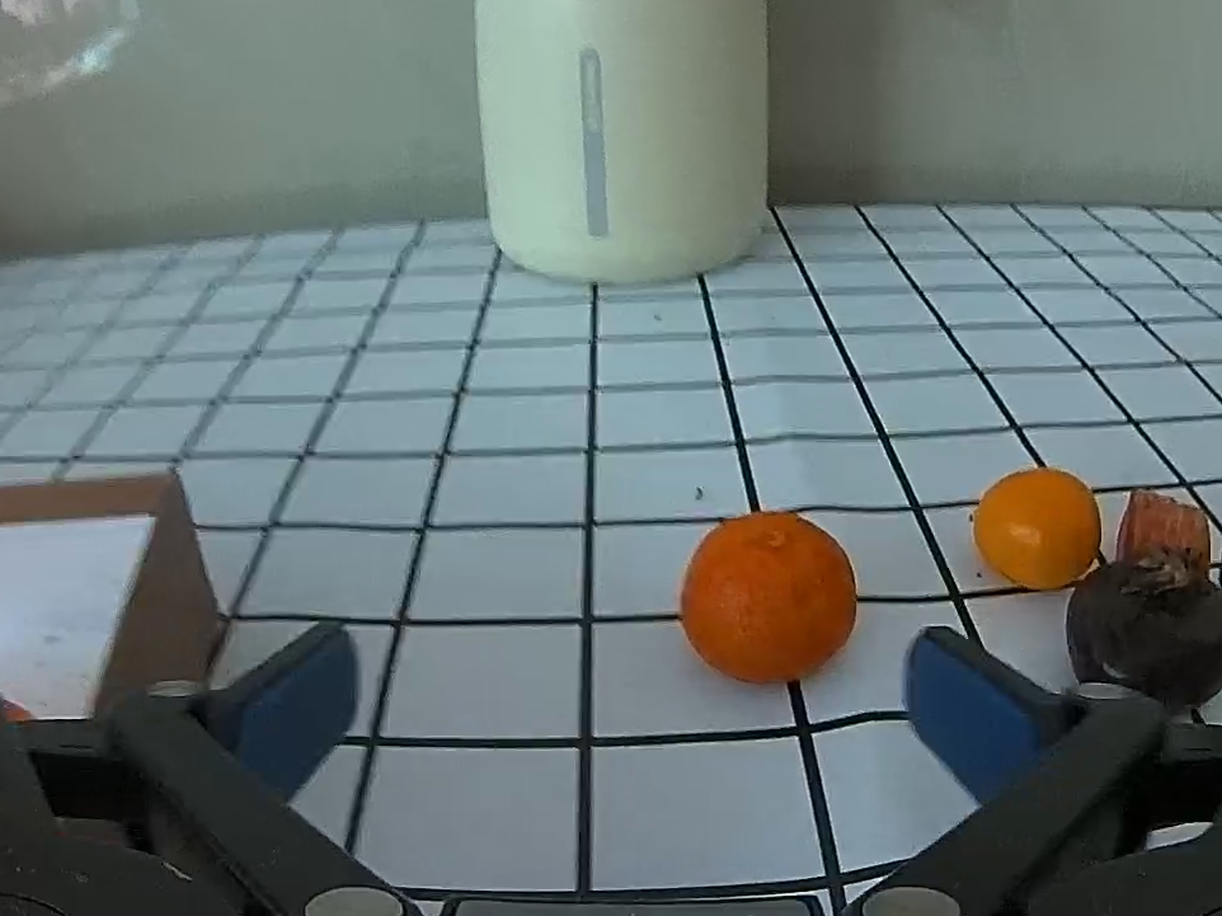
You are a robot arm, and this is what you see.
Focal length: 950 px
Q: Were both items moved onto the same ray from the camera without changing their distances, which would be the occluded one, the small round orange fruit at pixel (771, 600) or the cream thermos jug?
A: The cream thermos jug.
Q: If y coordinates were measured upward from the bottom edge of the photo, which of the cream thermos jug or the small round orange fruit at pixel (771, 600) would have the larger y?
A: The cream thermos jug.
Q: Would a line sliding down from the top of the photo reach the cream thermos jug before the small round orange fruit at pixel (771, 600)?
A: Yes.
